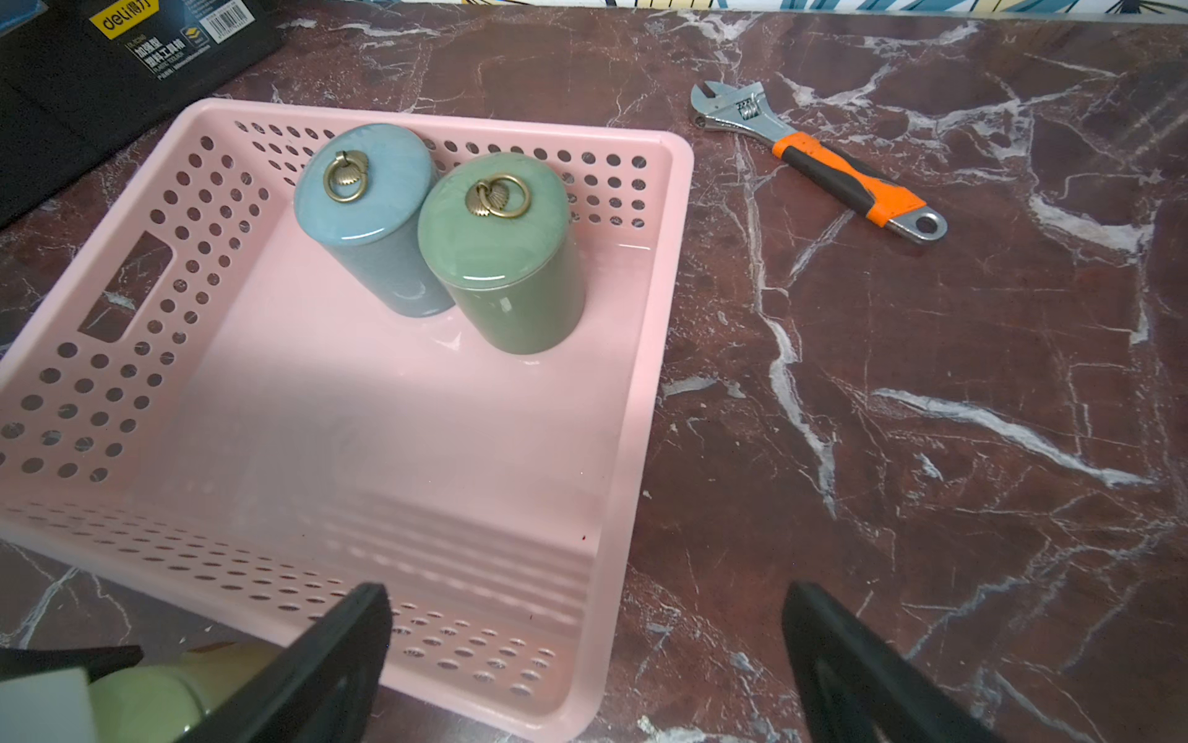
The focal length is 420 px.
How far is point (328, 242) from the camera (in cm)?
22.3
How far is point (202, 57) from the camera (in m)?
0.402
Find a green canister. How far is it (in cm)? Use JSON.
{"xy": [492, 230], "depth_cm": 20.1}
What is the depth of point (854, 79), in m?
0.333
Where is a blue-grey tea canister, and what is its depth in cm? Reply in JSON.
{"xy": [365, 184], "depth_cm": 21.7}
